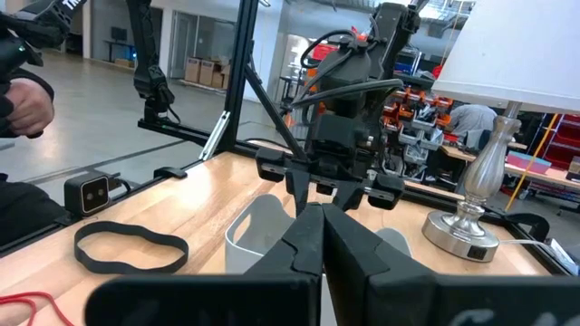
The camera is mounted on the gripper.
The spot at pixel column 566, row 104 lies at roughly 36.2 centimetres from the camera.
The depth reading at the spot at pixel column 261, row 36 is 492.0 centimetres.
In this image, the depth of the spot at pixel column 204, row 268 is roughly 34.9 centimetres.
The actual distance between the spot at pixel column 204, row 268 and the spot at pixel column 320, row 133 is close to 21.0 centimetres.
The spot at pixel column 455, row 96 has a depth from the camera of 48.3 centimetres.
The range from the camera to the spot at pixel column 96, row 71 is 520.8 centimetres.
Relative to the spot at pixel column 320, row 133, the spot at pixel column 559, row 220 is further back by 290.6 centimetres.
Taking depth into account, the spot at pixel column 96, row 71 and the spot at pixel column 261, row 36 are 304.5 centimetres apart.
